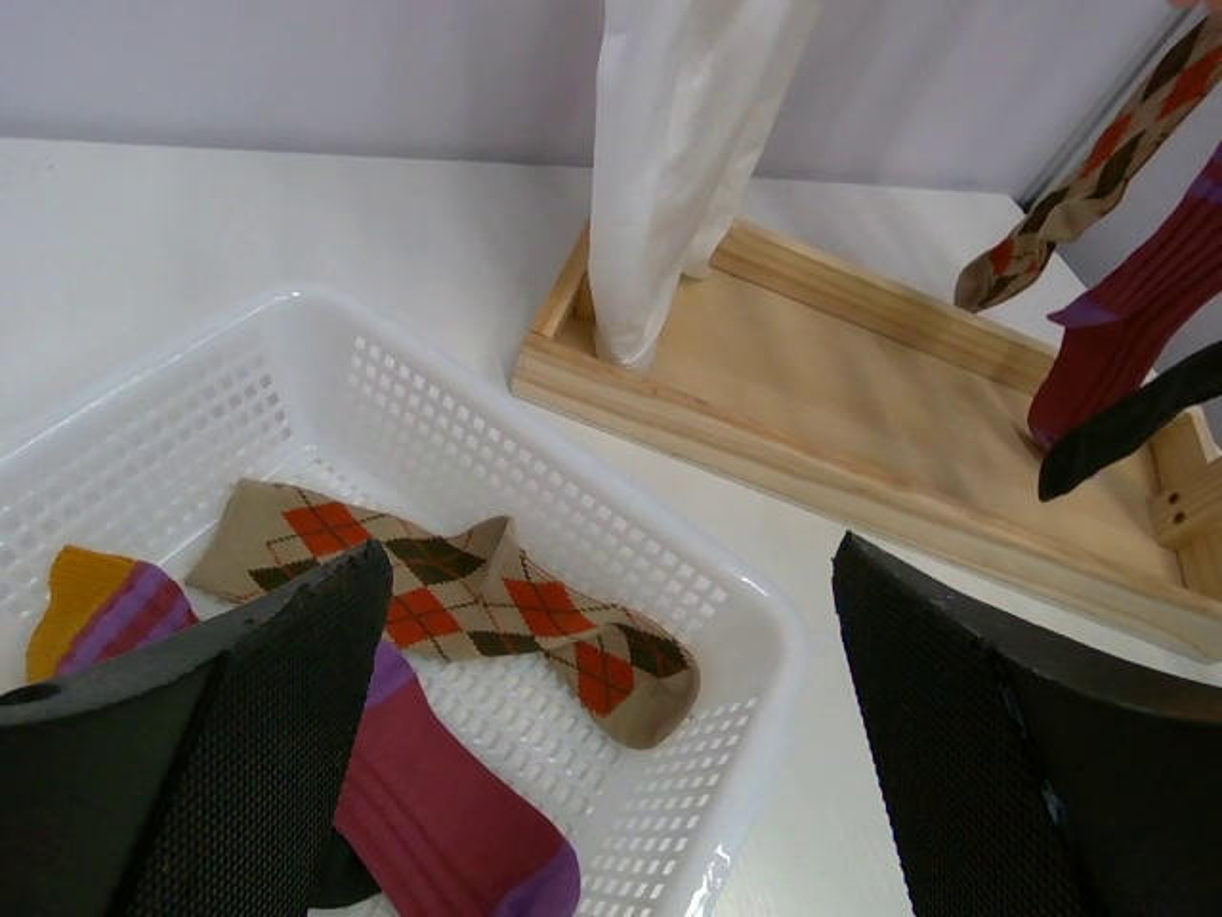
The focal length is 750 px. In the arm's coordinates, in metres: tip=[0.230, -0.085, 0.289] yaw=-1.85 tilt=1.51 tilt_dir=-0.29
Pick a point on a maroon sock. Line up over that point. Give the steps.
Maroon sock: at (430, 812)
Where the gripper would land: (483, 818)
Offset right in the image ≈ -0.025 m
Offset up in the image ≈ 0.001 m
Image right, in the arm's axes = (cos(yaw), sin(yaw)) = (cos(-1.85), sin(-1.85)) = (-0.276, -0.961)
Image up, in the arm's axes = (-sin(yaw), cos(yaw)) = (0.961, -0.276)
Move = offset right · image right + offset up · image up = -0.025 · (-0.276, -0.961) + 0.001 · (0.961, -0.276) = (0.008, 0.024) m
Target = tip + move = (0.230, -0.085) + (0.008, 0.024) = (0.238, -0.061) m
Length of the move = √(0.008² + 0.024²) = 0.025 m
Lined up before the move (within 0.02 m)? 0.025 ≥ 0.02, so no
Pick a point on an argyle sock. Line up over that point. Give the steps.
Argyle sock: at (480, 593)
Where the gripper would land: (483, 818)
Offset right in the image ≈ -0.014 m
Offset up in the image ≈ 0.113 m
Image right, in the arm's axes = (cos(yaw), sin(yaw)) = (cos(-1.85), sin(-1.85)) = (-0.276, -0.961)
Image up, in the arm's axes = (-sin(yaw), cos(yaw)) = (0.961, -0.276)
Move = offset right · image right + offset up · image up = -0.014 · (-0.276, -0.961) + 0.113 · (0.961, -0.276) = (0.112, -0.018) m
Target = tip + move = (0.230, -0.085) + (0.112, -0.018) = (0.342, -0.103) m
Length of the move = √(0.112² + (-0.018)²) = 0.113 m
Lined up before the move (within 0.02 m)? 0.113 ≥ 0.02, so no
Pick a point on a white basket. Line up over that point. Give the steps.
White basket: at (764, 593)
Where the gripper would land: (483, 818)
Offset right in the image ≈ 0.121 m
Offset up in the image ≈ 0.092 m
Image right, in the arm's axes = (cos(yaw), sin(yaw)) = (cos(-1.85), sin(-1.85)) = (-0.276, -0.961)
Image up, in the arm's axes = (-sin(yaw), cos(yaw)) = (0.961, -0.276)
Move = offset right · image right + offset up · image up = 0.121 · (-0.276, -0.961) + 0.092 · (0.961, -0.276) = (0.055, -0.142) m
Target = tip + move = (0.230, -0.085) + (0.055, -0.142) = (0.285, -0.227) m
Length of the move = √(0.055² + (-0.142)²) = 0.152 m
Lined up before the move (within 0.02 m)? 0.152 ≥ 0.02, so no
